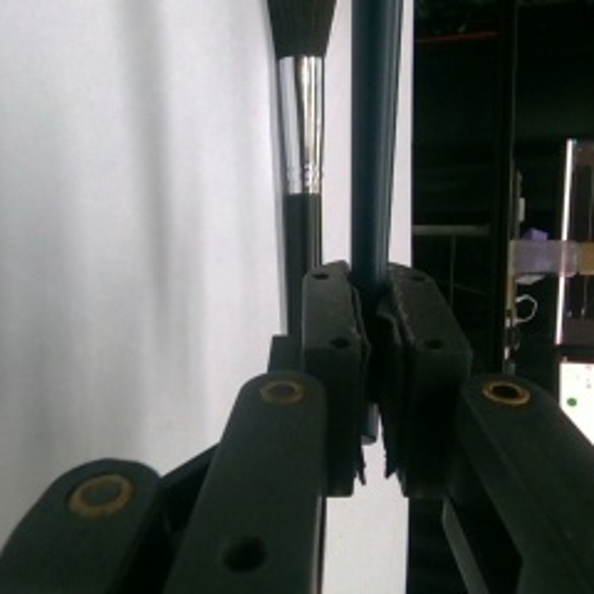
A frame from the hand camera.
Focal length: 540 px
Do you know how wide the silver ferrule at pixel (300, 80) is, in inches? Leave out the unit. 0.5
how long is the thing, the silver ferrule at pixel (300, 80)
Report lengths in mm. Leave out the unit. 44
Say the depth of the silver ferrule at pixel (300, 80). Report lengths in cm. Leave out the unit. 17.9
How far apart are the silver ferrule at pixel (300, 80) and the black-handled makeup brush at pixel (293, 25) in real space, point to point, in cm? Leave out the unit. 1.7
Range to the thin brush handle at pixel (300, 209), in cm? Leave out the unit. 18.4
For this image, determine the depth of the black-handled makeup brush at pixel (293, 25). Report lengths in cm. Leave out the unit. 17.4
